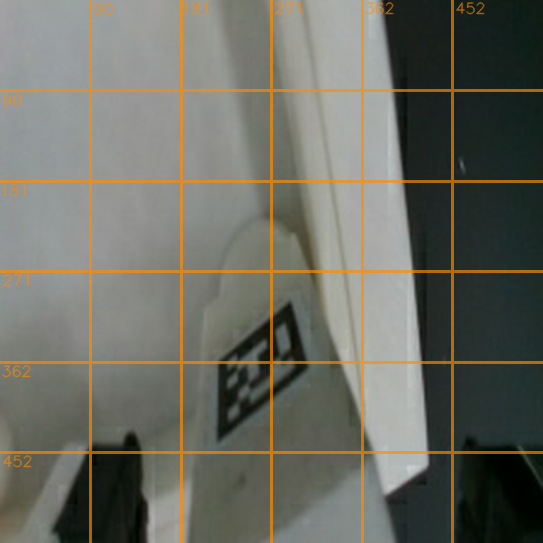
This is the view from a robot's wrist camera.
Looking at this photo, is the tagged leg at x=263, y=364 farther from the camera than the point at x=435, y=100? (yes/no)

No.

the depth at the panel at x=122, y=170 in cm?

13.1

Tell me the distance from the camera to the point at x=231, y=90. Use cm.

13.1

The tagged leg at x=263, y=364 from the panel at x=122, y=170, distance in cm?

7.5

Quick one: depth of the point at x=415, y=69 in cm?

14.1

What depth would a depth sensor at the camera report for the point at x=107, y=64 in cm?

12.5

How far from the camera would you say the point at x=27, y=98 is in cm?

12.4

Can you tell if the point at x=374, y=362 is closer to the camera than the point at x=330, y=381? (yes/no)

No.

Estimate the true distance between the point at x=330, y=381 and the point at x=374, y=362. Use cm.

5.9

